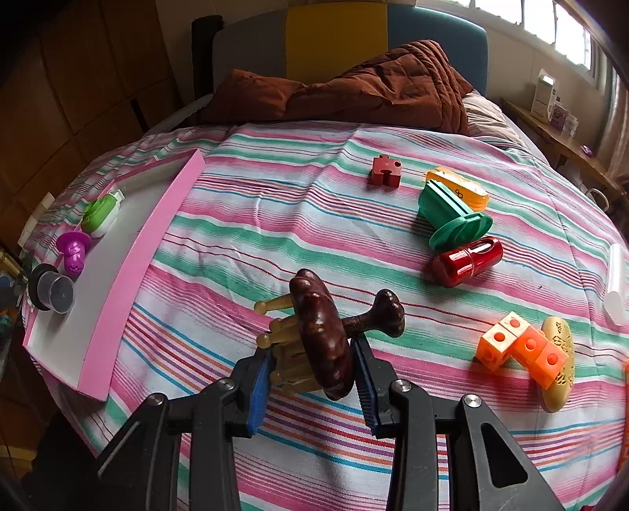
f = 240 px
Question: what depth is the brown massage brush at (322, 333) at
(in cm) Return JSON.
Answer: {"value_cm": 8.7}

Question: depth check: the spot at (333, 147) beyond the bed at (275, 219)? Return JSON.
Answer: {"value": true}

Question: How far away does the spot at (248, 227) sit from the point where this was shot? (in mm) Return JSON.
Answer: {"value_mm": 201}

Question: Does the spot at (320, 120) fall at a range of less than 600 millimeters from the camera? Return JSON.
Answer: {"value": true}

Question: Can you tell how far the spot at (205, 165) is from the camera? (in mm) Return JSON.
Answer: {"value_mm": 281}

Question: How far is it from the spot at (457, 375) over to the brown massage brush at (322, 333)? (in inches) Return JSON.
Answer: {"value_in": 4.0}

